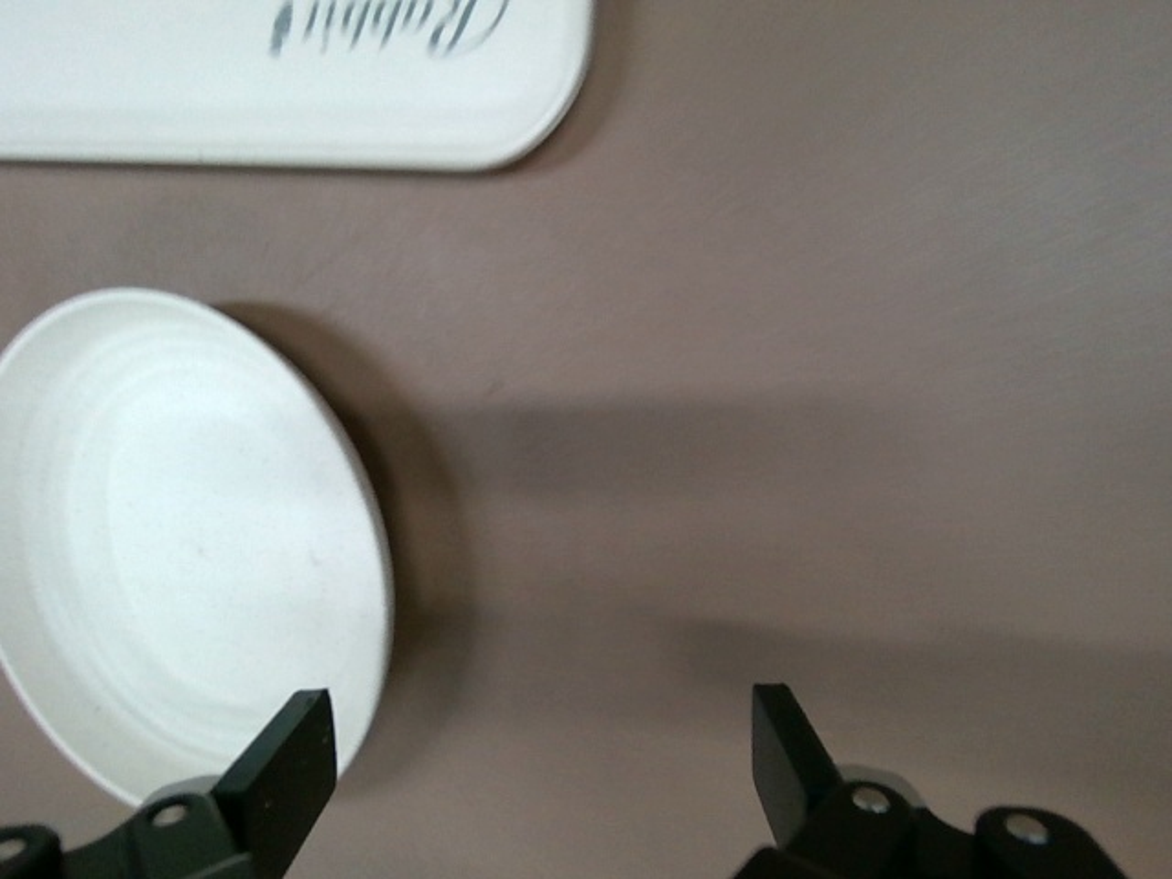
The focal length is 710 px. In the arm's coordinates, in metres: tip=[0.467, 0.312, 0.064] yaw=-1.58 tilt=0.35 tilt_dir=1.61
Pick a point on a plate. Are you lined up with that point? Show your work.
Plate: at (196, 563)
Spot straight below the gripper: (625, 603)
Gap right in the picture ≈ -0.173 m
Gap up in the picture ≈ -0.001 m
Picture right, in the arm's axes = (cos(yaw), sin(yaw)) = (cos(-1.58), sin(-1.58)) = (-0.009, -1.000)
Picture up, in the arm's axes = (-sin(yaw), cos(yaw)) = (1.000, -0.009)
Move = gap right × picture right + gap up × picture up = -0.173 × (-0.009, -1.000) + (-0.001) × (1.000, -0.009) = (0.001, 0.173) m
Goal = tip + move = (0.467, 0.312) + (0.001, 0.173) = (0.468, 0.485) m
Length of the move = √(0.001² + 0.173²) = 0.173 m
Lined up (within 0.02 m)? 0.173 ≥ 0.02, so no
